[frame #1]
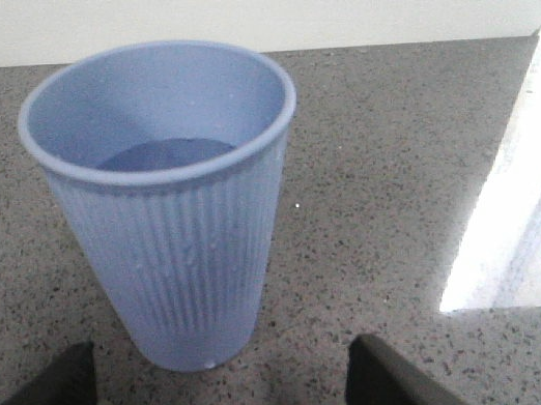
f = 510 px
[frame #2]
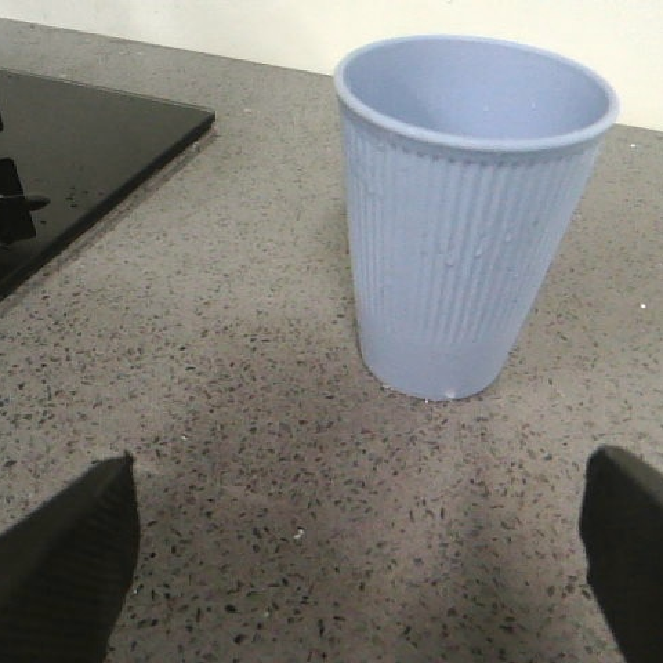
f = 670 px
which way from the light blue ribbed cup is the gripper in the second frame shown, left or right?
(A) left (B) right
A
